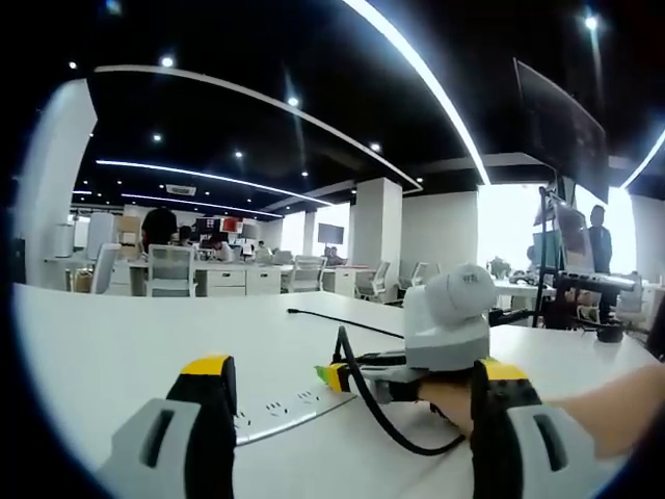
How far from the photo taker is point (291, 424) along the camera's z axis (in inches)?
6.28

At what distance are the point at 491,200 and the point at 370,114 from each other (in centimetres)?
326.5

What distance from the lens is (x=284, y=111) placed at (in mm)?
2610

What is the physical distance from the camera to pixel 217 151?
136.59 inches

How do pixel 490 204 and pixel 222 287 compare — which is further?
pixel 490 204

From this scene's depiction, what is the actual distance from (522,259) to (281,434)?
497.3 cm

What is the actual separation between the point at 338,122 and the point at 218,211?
503.2 centimetres

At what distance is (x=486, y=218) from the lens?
417.3 cm

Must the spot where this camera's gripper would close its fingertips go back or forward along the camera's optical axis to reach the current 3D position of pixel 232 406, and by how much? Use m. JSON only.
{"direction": "back", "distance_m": 0.044}

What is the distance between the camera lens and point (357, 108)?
262.3 cm

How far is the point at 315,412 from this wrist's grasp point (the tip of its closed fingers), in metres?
0.133

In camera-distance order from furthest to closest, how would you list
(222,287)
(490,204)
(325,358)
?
1. (490,204)
2. (222,287)
3. (325,358)

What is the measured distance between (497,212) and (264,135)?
493.2 centimetres

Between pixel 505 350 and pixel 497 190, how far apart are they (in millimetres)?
4972

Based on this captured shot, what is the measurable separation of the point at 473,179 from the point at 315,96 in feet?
12.420

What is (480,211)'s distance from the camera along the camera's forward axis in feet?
14.045

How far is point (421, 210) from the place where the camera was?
5.468m

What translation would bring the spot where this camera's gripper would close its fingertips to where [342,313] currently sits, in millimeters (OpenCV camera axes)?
(-16, 120, 511)

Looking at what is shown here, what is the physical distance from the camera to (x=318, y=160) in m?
4.273

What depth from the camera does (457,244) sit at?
4.735m

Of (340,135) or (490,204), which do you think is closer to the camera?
(340,135)

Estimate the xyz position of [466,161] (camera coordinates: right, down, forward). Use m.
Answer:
(2.341, -1.876, 3.647)

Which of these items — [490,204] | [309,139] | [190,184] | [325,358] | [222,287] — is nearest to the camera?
[325,358]

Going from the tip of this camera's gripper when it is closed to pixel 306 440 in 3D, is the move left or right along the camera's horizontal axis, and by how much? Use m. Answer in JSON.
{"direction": "left", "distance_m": 0.036}

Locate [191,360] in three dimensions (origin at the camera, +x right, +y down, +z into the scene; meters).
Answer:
(-0.234, 0.156, 0.237)

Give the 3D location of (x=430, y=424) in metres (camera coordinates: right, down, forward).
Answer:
(0.084, 0.173, 0.163)

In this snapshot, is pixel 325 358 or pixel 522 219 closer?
pixel 325 358
